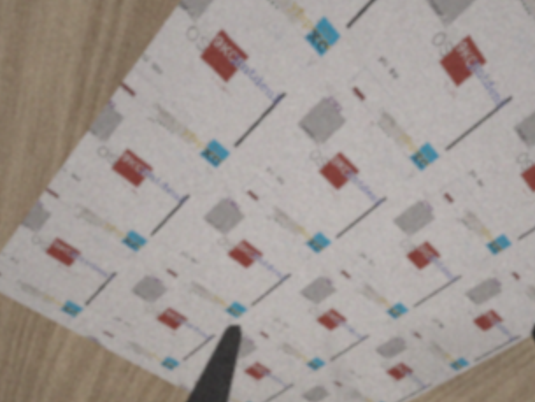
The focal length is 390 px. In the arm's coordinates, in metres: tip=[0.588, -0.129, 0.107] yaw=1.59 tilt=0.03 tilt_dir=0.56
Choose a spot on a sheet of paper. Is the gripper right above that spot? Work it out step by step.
Sheet of paper: at (407, 150)
Where the gripper would land: (362, 215)
Gap right in the picture ≈ 0.015 m
Gap up in the picture ≈ 0.028 m
Picture right, in the arm's axes = (cos(yaw), sin(yaw)) = (cos(1.59), sin(1.59)) = (-0.019, 1.000)
Picture up, in the arm's axes = (-sin(yaw), cos(yaw)) = (-1.000, -0.019)
Move = gap right · picture right + gap up · picture up = 0.015 · (-0.019, 1.000) + 0.028 · (-1.000, -0.019) = (-0.028, 0.014) m
Target = tip + move = (0.588, -0.129) + (-0.028, 0.014) = (0.560, -0.115) m
Length of the move = √((-0.028)² + 0.014²) = 0.031 m
Lined up (within 0.02 m)? 0.031 ≥ 0.02, so no
